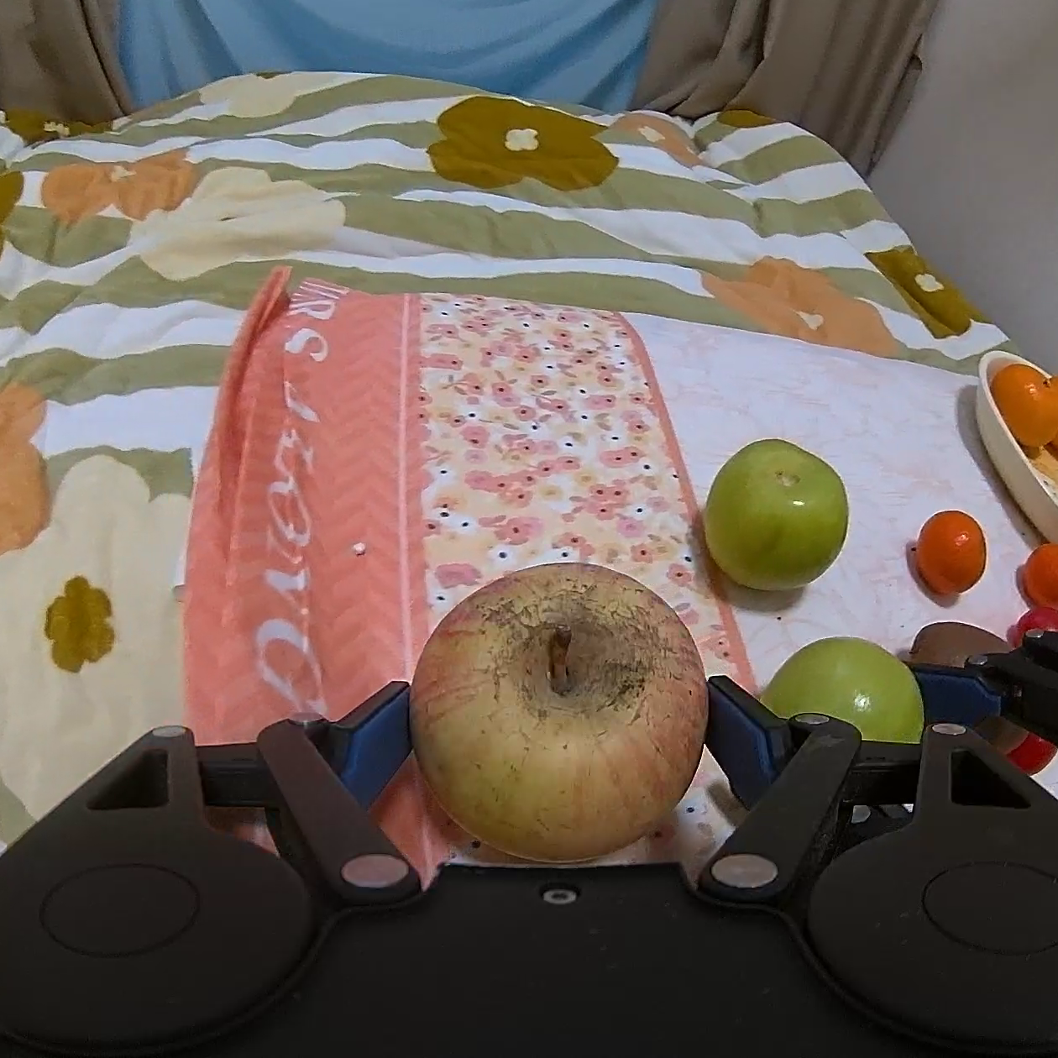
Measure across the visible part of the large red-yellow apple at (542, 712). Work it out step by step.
Actual span ≈ 6.6 cm
Endpoints: (411, 712), (706, 712)
Span in the image = 706 - 411 = 295 px
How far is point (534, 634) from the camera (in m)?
0.136
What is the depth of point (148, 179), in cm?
57.7
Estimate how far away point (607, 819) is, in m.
0.121
